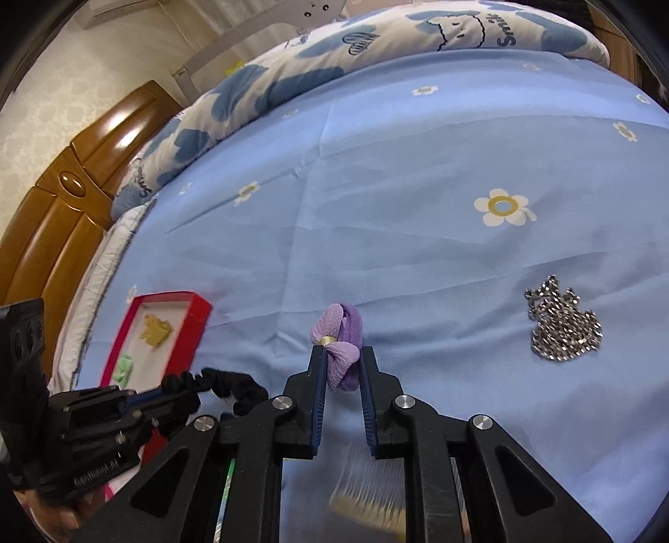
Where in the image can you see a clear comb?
(368, 489)

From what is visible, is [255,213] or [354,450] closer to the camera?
[354,450]

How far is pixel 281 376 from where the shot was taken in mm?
169

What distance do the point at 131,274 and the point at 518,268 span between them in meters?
0.668

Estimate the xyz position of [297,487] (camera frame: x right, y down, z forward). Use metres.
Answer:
(-0.026, 0.123, 0.121)

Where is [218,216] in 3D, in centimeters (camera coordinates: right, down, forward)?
(-18.4, -10.6, 34.9)

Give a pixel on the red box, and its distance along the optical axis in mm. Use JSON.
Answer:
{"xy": [196, 309], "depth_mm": 228}

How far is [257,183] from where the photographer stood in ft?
1.143

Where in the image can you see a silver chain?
(560, 326)

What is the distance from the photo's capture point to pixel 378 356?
0.497 ft

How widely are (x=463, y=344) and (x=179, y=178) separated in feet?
2.907

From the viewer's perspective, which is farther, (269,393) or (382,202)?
(382,202)

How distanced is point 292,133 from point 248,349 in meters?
0.397

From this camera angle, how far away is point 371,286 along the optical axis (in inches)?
7.05

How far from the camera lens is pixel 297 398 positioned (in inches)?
3.21

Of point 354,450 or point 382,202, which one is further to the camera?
point 382,202

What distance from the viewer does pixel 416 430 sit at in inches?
2.54

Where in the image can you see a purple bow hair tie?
(338, 359)

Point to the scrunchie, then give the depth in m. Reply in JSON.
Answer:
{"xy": [221, 386], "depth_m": 0.155}

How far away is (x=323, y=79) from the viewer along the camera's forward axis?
0.498m

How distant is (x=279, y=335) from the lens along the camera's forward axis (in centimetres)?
18.8

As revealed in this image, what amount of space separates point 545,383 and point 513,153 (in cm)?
21.1
